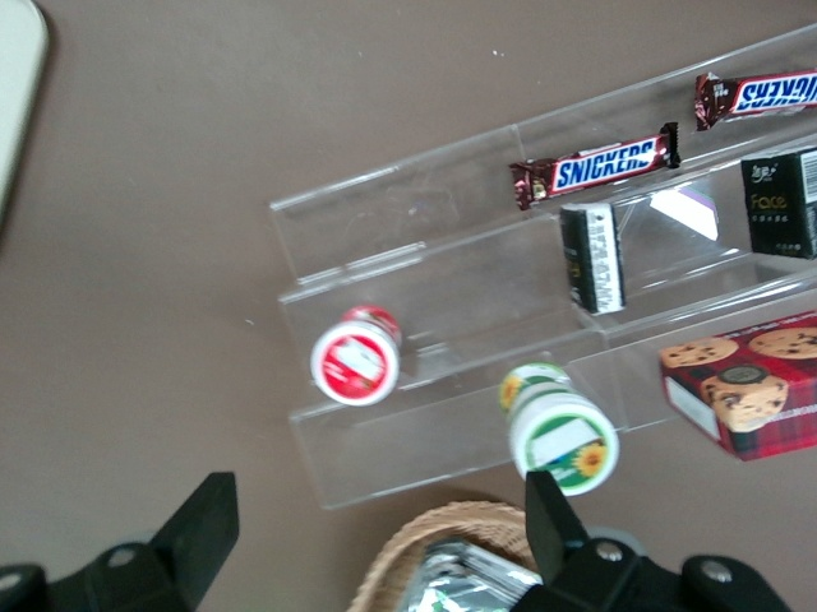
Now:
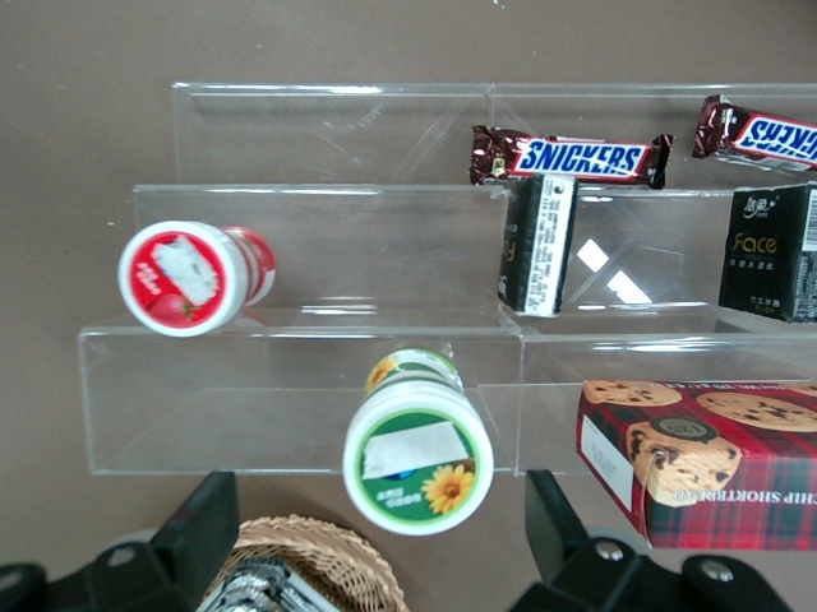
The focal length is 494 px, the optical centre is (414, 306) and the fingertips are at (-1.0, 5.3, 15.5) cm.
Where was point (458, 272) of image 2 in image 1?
[535, 288]
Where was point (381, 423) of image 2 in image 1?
[535, 431]
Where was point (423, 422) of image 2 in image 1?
[562, 423]
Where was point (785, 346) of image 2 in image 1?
[814, 281]
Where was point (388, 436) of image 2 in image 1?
[542, 437]
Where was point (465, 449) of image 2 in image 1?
[595, 432]
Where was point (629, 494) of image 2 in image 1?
[716, 429]
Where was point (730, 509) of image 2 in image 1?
[790, 423]
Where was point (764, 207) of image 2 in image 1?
[767, 173]
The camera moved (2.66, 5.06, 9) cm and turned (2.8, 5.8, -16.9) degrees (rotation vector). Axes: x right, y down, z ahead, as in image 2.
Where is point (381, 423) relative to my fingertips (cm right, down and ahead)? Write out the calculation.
Match in image 1: (535, 431)
Lens distortion: small
Corrected for the turn = (535, 431) rotated by (-2.8, -5.8, 16.9) degrees = (440, 477)
Disparity in x = 440 - 381 = 59 px
Pixels from centre = 440 - 414 = 26 px
Depth = (focal length * move right - pixels from centre * move ahead) / disparity = (494 * 2.66 - 26 * 9) / 59 = (1314.04 - 234) / 59 = 1080.04 / 59 = 18.3 cm
Right of the camera = (x - centre x) * depth / focal length = (381 - 414) * 18.3 / 494 = -1.2 cm
Down from the camera = (y - centre y) * depth / focal length = (423 - 306) * 18.3 / 494 = 4.3 cm
From the fingertips = (right, down, depth) - fingertips = (-1.2, 4.3, 18.3) - (-1.0, 5.3, 15.5) = (-0.2, -1.0, 2.8) cm
Is that point where the fingertips would close? no
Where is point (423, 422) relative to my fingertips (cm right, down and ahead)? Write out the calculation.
Match in image 1: (562, 423)
Lens distortion: small
Corrected for the turn = (562, 423) rotated by (-2.8, -5.8, 16.9) degrees = (468, 476)
Disparity in y = 476 - 422 = 54 px
Pixels from centre = 476 - 306 = 170 px
Depth = (focal length * move down - pixels from centre * move ahead) / disparity = (494 * 5.06 - 170 * 9) / 54 = (2499.64 - 1530) / 54 = 969.64 / 54 = 18.0 cm
Right of the camera = (x - centre x) * depth / focal length = (423 - 414) * 18.0 / 494 = 0.3 cm
Down from the camera = (y - centre y) * depth / focal length = (422 - 306) * 18.0 / 494 = 4.2 cm
From the fingertips = (right, down, depth) - fingertips = (0.3, 4.2, 18.0) - (-1.0, 5.3, 15.5) = (1.3, -1.1, 2.5) cm
Is that point where the fingertips would close? no
